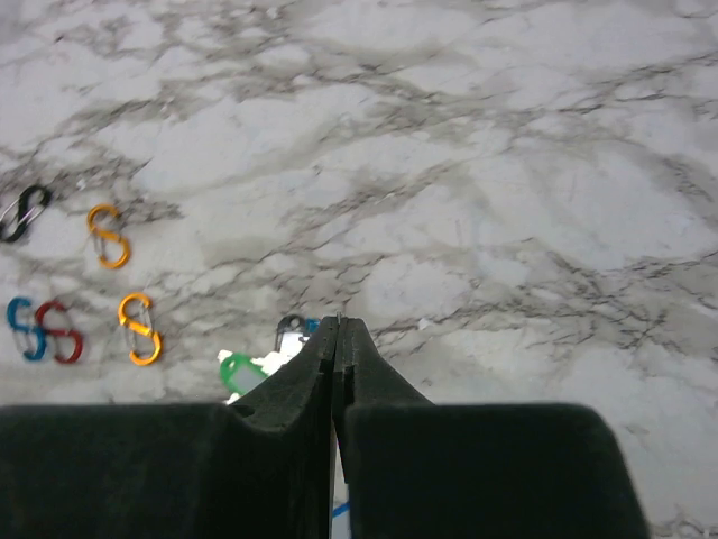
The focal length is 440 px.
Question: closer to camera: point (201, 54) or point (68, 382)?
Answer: Point (68, 382).

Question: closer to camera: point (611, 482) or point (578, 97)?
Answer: Point (611, 482).

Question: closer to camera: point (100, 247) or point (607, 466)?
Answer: Point (607, 466).

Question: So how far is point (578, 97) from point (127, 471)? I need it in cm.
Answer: 35.8 cm.

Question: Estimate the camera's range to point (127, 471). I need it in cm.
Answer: 3.1 cm.

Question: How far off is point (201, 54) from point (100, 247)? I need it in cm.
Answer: 17.4 cm.

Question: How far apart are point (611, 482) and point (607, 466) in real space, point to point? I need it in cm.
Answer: 0.1 cm.

